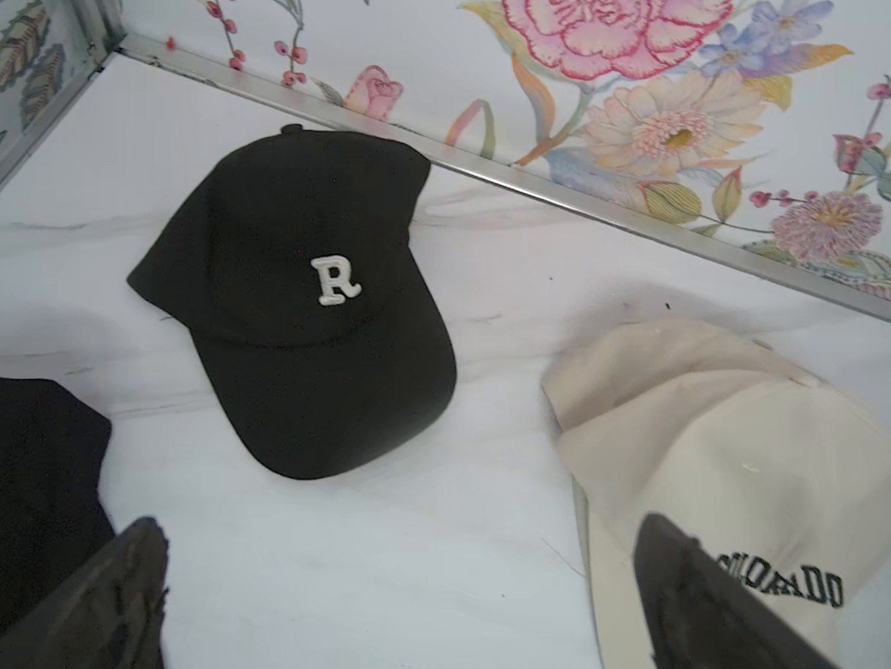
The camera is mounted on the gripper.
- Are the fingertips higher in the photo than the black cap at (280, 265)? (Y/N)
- N.
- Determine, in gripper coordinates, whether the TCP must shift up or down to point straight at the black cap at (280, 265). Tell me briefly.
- Move down.
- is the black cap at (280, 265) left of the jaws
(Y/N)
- Y
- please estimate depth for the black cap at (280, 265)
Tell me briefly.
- The depth is 32.1 centimetres.
